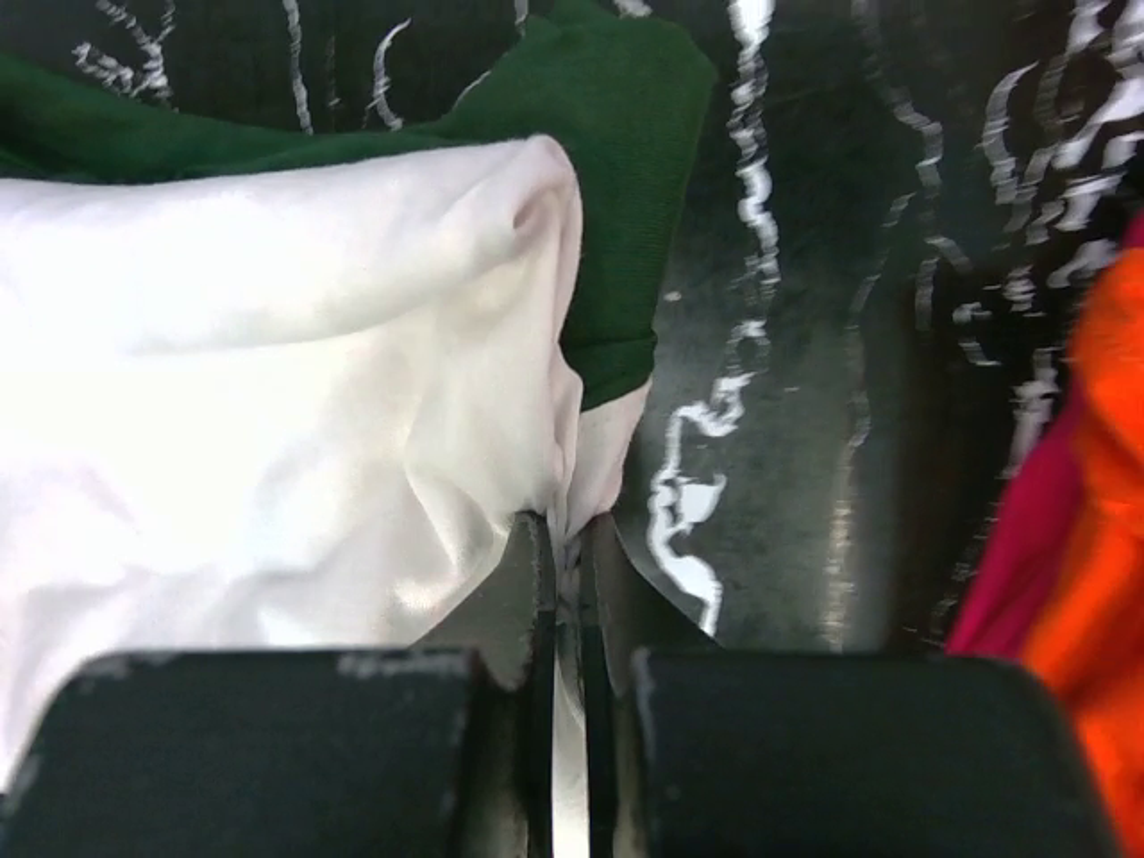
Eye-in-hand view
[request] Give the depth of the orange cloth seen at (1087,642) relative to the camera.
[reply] About 20.3 cm.
